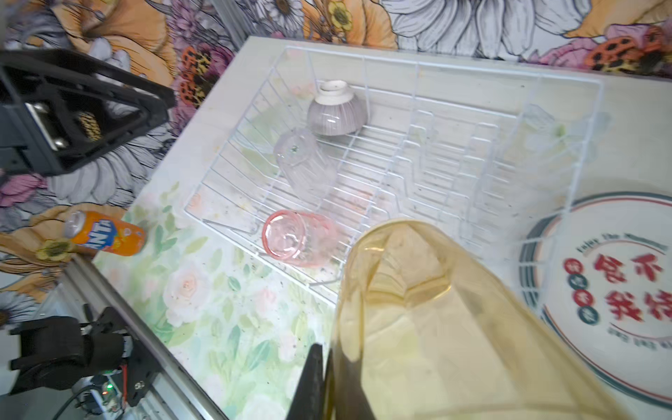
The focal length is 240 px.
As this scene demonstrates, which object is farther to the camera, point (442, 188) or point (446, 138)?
point (446, 138)

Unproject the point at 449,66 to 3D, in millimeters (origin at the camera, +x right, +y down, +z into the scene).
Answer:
(225, -273, 440)

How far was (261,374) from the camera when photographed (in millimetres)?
362

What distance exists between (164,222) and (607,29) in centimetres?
84.2

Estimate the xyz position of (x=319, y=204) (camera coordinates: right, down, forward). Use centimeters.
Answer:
(-1.8, -2.9, 42.9)

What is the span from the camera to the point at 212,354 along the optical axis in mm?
395

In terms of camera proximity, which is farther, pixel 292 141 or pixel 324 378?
pixel 292 141

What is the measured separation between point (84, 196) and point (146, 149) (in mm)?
172

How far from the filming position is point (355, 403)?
2.47 inches

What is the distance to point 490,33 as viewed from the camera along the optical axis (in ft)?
1.369

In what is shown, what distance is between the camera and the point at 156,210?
0.552 m

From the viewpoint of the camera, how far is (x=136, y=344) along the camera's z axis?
433 mm

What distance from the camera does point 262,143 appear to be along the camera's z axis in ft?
1.727

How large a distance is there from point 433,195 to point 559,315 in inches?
7.86

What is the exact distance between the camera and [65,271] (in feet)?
1.880

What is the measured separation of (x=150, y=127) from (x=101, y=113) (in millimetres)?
29

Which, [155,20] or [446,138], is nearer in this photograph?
[446,138]

